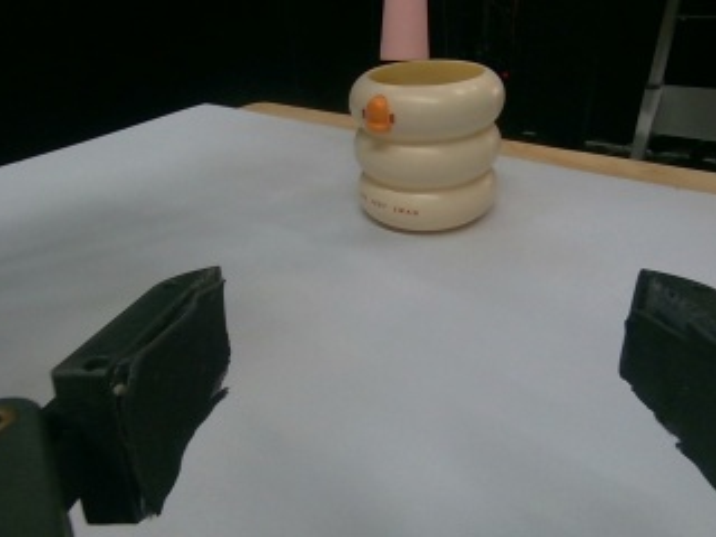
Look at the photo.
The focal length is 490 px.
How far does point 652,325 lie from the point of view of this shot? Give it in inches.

3.2 inches

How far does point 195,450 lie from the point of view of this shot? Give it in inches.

8.1 inches

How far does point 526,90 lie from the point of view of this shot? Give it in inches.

75.5 inches

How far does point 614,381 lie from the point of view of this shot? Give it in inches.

8.5 inches

